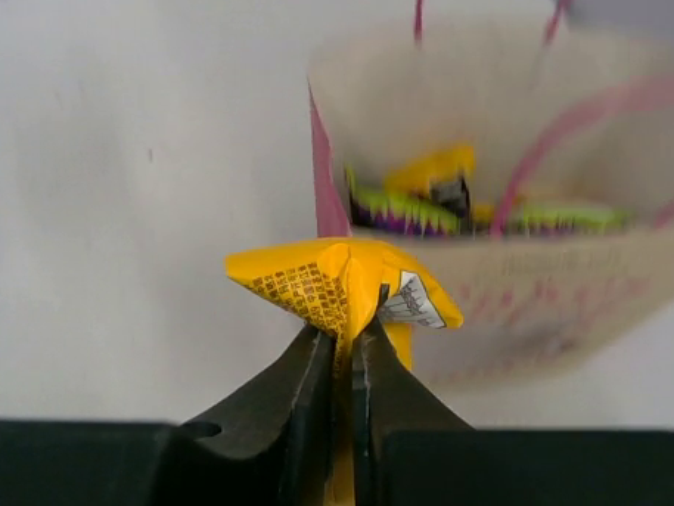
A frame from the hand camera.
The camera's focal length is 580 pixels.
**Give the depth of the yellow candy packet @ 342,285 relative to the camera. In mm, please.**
123

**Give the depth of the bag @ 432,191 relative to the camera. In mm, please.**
387

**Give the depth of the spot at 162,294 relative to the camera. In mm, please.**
507

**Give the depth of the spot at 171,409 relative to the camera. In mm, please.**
469

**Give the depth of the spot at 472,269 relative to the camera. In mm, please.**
290

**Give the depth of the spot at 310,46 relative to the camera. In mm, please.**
610

